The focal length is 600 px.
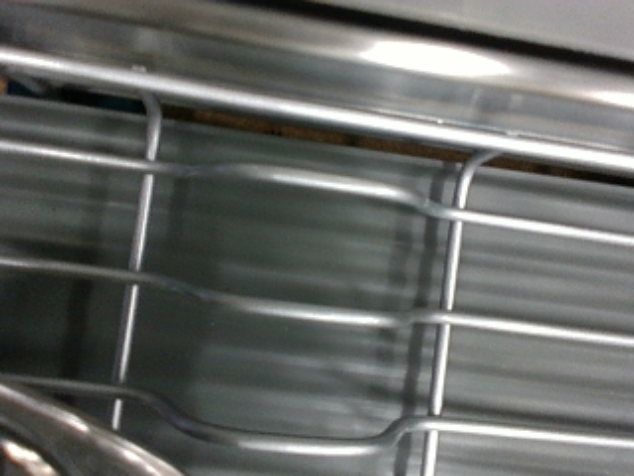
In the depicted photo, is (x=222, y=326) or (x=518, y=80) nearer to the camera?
(x=518, y=80)

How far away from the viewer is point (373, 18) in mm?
104

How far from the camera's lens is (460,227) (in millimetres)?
182

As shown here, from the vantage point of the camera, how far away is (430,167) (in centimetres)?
19.5

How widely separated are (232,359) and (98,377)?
1.61 inches

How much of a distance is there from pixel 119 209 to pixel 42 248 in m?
0.026

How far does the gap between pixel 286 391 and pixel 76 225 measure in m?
0.083

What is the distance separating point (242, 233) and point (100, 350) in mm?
56

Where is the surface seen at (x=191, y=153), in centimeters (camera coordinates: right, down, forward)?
(-4.2, -2.6, 18.8)

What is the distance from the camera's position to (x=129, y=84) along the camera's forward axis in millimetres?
135

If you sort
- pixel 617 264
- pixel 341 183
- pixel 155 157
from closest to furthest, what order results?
pixel 341 183 → pixel 155 157 → pixel 617 264

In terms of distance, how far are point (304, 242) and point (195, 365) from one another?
0.051 meters

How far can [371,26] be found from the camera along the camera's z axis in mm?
104

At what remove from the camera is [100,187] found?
0.187m

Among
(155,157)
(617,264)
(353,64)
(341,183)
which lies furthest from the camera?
(617,264)

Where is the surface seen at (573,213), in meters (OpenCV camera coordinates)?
(0.081, -0.008, 0.200)

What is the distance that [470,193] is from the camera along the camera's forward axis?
0.196 metres

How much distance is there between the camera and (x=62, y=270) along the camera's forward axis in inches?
6.51

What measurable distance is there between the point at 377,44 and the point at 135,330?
124 mm

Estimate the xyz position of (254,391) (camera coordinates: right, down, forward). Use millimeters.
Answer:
(-23, 49, 191)

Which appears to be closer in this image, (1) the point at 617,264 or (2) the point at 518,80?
(2) the point at 518,80

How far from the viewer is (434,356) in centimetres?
18.3

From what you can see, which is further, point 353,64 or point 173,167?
point 173,167
